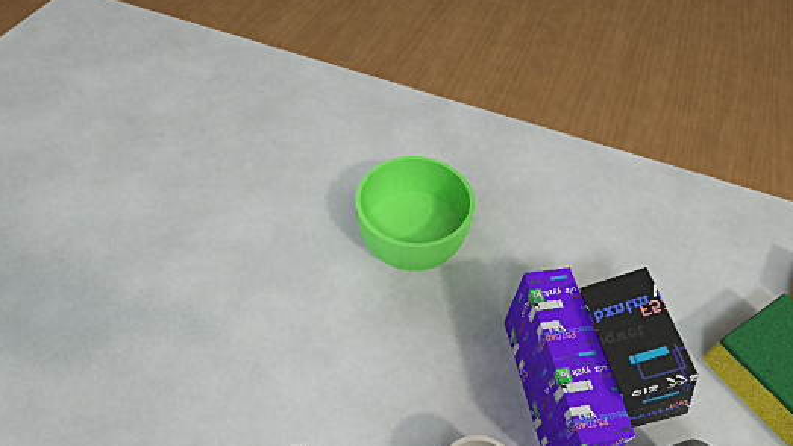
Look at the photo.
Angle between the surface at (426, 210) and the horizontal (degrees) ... 0
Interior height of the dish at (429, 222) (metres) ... 0.036
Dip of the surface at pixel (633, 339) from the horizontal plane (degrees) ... 23
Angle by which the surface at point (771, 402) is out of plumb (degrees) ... 1
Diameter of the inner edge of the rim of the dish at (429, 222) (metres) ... 0.086
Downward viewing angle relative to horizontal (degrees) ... 52
